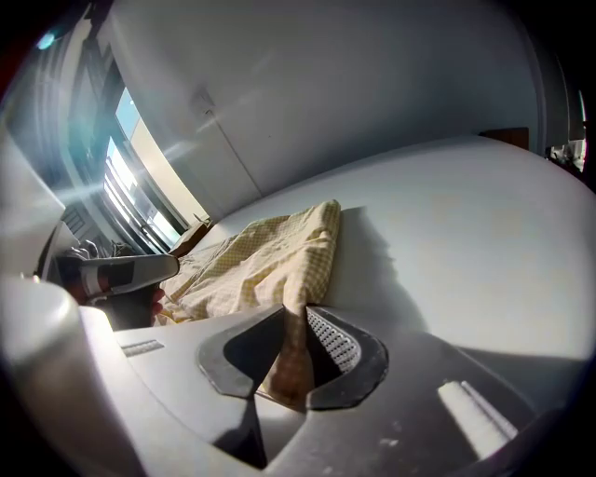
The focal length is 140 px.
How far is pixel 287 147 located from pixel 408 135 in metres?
0.466

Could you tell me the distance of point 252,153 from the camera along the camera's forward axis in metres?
0.525

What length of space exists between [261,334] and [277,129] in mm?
599

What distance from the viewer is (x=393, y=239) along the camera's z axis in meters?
0.138

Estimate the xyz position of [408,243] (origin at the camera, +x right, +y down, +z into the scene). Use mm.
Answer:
(117, 8, 124)

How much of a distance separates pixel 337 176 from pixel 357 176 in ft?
0.237

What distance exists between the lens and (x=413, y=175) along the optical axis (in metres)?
0.204

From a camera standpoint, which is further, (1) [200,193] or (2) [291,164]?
(1) [200,193]

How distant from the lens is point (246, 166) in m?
0.566

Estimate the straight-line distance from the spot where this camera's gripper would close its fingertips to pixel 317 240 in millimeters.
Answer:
70

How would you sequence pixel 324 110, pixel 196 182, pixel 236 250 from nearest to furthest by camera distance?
pixel 236 250
pixel 324 110
pixel 196 182

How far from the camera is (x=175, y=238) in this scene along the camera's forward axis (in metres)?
1.493

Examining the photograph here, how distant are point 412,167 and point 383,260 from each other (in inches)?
9.83

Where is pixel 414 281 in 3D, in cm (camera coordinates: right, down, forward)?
(10.0, 3.9, 9.5)

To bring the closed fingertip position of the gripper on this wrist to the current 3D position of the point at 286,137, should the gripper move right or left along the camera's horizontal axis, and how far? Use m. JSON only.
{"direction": "left", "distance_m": 0.031}

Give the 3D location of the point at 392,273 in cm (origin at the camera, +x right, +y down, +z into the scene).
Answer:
(8.8, 3.4, 11.2)

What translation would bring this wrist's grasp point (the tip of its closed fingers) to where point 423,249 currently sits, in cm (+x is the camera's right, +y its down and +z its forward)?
(13.2, -4.0, 0.4)

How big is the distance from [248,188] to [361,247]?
0.619 metres

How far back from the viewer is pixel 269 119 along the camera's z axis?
1.419ft

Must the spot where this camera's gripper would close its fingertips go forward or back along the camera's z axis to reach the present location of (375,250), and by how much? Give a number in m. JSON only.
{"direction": "forward", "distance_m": 0.034}

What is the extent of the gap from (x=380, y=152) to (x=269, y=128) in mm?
427

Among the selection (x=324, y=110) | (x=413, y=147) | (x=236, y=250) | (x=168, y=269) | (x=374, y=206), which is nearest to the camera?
(x=168, y=269)

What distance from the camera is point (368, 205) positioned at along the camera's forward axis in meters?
0.207

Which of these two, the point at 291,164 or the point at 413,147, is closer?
the point at 413,147

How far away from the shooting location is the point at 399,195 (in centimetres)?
18.7

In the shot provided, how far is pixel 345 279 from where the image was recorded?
0.436ft

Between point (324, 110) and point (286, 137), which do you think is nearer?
point (324, 110)
